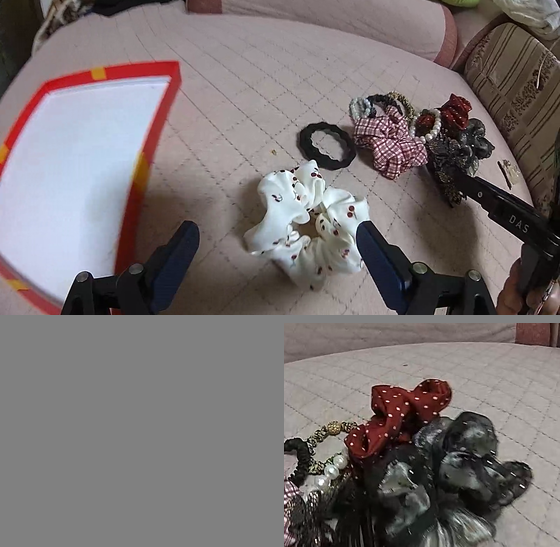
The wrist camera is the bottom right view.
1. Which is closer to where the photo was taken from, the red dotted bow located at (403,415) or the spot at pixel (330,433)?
red dotted bow located at (403,415)
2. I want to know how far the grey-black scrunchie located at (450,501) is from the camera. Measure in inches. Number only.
5.5
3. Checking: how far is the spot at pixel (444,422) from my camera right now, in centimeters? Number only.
16.3
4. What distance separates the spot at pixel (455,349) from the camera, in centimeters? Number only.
42.4
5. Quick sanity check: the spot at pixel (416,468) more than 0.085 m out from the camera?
Yes.
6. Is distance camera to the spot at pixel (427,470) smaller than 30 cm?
Yes.
